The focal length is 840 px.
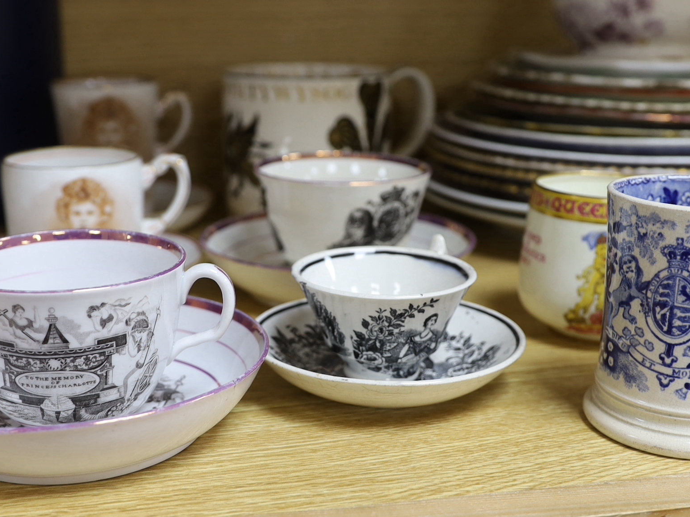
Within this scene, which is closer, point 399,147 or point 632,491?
point 632,491

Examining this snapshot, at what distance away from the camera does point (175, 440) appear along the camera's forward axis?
17.4 inches

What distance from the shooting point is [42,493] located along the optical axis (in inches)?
17.1

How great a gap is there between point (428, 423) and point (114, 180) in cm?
33

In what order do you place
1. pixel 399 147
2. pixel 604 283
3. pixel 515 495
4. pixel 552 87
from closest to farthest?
pixel 515 495
pixel 604 283
pixel 552 87
pixel 399 147

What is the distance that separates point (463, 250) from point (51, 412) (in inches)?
14.8

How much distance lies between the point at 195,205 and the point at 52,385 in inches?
18.2

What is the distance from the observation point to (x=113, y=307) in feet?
1.40

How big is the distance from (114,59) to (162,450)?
2.08ft

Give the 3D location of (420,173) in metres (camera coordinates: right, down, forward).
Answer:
(0.07, -0.07, 0.72)

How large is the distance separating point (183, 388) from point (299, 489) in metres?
0.13

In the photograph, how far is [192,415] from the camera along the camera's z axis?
435mm

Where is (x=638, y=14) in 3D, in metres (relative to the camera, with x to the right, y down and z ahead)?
(0.28, -0.23, 0.79)

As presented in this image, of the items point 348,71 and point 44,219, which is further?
point 348,71

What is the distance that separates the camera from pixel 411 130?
96cm

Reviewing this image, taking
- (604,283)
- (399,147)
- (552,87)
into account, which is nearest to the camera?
(604,283)

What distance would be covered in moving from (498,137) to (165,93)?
41 cm

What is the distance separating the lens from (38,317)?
418 millimetres

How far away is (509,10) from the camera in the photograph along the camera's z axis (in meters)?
1.01

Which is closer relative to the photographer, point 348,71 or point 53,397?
point 53,397

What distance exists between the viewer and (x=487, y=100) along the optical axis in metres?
0.85

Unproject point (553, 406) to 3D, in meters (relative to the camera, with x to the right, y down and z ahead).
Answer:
(0.13, 0.10, 0.54)

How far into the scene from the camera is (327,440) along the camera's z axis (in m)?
0.49
